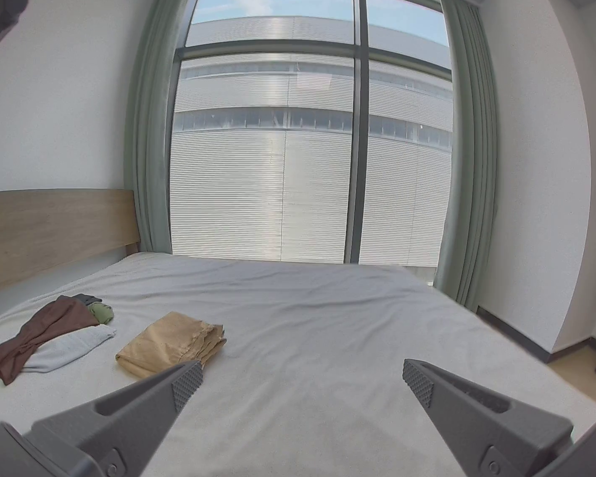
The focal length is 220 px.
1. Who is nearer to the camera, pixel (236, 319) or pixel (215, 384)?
pixel (215, 384)
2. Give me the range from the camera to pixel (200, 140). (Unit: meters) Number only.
1.50
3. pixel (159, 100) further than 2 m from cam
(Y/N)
N.
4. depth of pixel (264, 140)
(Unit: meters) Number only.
1.51
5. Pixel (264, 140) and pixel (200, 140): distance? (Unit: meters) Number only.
0.49
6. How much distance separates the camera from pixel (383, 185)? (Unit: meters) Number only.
1.46
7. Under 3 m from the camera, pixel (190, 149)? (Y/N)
Y.
